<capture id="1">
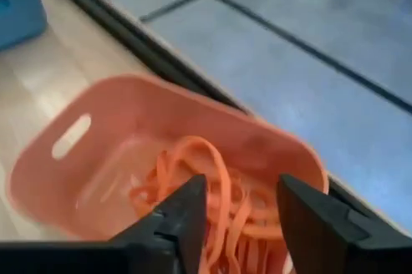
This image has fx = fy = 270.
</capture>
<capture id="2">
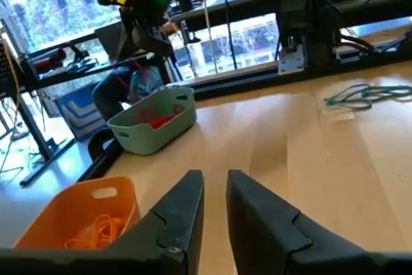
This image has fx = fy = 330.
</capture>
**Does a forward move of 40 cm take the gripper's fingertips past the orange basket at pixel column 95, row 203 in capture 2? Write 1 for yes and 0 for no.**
1

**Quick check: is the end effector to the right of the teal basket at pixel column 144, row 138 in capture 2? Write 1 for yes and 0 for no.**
1

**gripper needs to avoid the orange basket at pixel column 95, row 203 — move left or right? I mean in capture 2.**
Right

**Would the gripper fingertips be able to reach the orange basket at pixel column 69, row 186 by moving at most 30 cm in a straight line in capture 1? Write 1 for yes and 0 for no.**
1

